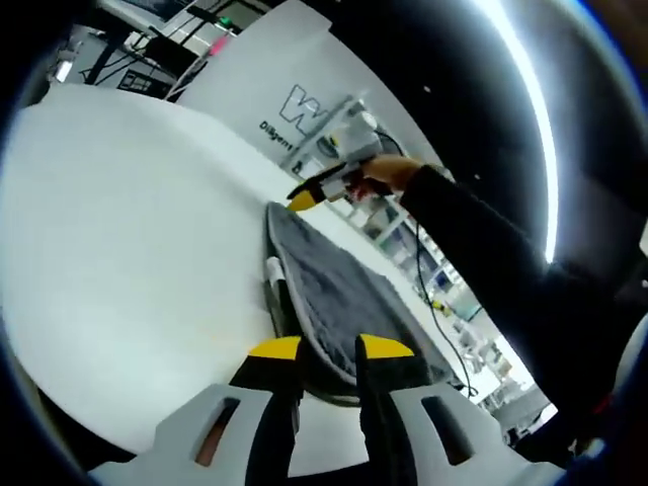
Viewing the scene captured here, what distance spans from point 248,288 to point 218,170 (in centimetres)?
23.5

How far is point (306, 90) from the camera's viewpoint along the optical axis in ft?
7.350

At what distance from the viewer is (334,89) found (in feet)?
7.597

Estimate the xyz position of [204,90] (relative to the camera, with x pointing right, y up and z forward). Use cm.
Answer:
(-149.7, 183.7, 178.2)

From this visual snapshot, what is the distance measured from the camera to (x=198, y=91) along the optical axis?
175.8 centimetres

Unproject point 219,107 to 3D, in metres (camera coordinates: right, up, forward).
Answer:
(-1.330, 1.650, 2.003)

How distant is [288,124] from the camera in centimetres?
239.7

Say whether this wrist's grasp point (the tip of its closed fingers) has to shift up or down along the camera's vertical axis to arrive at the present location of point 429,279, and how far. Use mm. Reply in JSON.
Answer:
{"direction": "down", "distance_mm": 617}

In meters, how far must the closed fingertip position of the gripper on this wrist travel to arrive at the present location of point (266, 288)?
0.060

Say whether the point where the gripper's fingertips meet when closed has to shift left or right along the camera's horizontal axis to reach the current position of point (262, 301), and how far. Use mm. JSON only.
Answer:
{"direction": "left", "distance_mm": 43}

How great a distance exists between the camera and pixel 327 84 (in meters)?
2.260

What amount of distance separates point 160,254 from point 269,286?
9.1 cm

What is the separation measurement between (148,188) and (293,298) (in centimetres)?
14.4

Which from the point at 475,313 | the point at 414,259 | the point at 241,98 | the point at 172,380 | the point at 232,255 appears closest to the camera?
the point at 172,380

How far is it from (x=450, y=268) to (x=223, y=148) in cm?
413.8

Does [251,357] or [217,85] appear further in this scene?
[217,85]

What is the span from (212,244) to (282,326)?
0.081 m

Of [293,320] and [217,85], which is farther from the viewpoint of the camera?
[217,85]

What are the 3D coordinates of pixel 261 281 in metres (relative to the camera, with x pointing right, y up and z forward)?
(-0.052, -0.031, 0.162)

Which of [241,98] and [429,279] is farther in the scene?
[429,279]

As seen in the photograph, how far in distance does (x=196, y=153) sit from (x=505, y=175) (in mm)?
3459

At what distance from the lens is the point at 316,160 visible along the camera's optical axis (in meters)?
2.338

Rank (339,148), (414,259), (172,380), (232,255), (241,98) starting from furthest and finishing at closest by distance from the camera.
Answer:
(414,259) > (241,98) > (339,148) > (232,255) > (172,380)

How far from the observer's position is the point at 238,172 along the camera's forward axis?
370 millimetres

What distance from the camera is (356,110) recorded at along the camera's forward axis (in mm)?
2201

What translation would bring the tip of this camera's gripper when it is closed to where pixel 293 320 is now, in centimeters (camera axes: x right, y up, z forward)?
(-2.0, -0.1, 0.9)

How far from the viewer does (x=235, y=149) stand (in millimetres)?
554
